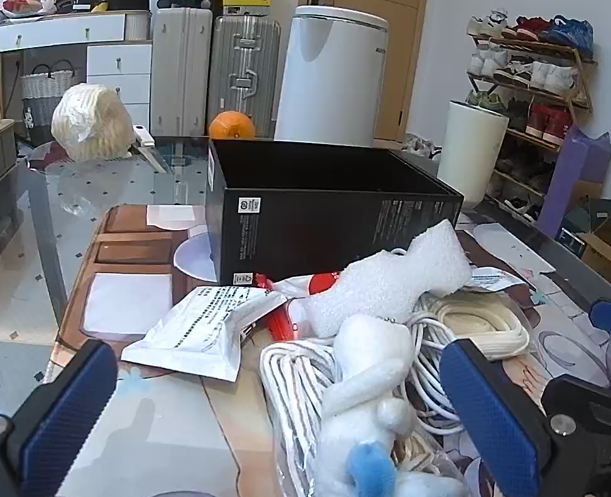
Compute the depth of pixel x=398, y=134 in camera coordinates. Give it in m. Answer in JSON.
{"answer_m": 2.779}
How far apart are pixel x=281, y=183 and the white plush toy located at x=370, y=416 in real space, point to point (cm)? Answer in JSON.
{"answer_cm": 24.0}
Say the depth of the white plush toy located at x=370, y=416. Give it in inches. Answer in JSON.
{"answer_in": 5.1}
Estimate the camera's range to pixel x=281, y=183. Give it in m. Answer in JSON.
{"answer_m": 0.334}
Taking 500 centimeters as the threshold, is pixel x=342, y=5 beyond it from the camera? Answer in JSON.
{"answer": false}
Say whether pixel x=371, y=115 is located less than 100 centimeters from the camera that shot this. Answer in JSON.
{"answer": true}
